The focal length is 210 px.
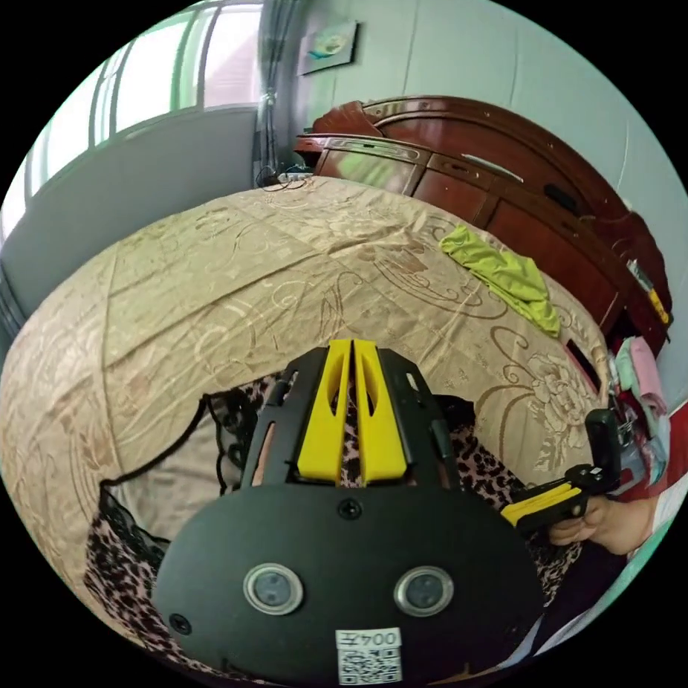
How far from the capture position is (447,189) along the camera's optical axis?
759mm

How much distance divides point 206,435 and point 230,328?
0.200m

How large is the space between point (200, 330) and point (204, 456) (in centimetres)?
23.7

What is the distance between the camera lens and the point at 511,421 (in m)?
0.307

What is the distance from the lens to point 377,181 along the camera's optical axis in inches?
38.56

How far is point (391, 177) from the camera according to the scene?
917 mm

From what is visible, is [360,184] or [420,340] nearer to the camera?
[420,340]

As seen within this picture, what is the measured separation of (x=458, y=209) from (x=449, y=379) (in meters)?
0.858

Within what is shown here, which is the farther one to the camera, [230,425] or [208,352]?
[208,352]

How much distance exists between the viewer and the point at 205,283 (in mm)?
440

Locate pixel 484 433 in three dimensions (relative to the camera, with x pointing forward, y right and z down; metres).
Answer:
(0.294, 0.244, 0.156)

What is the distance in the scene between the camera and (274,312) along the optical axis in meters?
0.398

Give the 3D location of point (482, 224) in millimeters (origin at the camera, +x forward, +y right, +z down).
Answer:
(712, 609, -533)

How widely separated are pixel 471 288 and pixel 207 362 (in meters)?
0.726

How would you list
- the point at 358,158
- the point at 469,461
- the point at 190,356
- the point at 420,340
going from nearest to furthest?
the point at 469,461
the point at 190,356
the point at 420,340
the point at 358,158

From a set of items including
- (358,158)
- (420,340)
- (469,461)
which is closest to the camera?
(469,461)

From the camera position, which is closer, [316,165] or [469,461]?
[469,461]

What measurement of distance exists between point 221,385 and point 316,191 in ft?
4.057

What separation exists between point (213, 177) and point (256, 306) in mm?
1952

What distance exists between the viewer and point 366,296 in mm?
470

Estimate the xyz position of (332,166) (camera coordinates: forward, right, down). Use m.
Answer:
(1.146, -0.089, -1.236)

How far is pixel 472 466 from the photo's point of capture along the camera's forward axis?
0.813 ft

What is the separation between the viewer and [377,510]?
0.045 m
